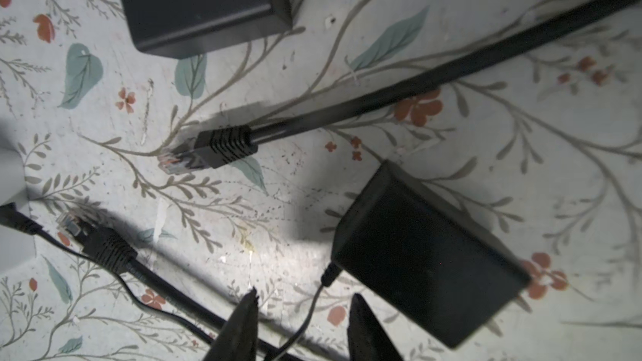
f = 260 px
* **claw alignment to the power plug at (2, 215) (millimetres; use signs: + is left and down):** 153, -4
* **Cam view up-or-down from the tool axis for the black power adapter at (426, 255):** up
* **tool-frame planar TCP move to the loose Ethernet plug at (72, 225) (millimetres; use signs: + is left and down):** 113, -3
* **the black power adapter at (426, 255) L-R distance from jaws (millimetres; positive means left):** -39
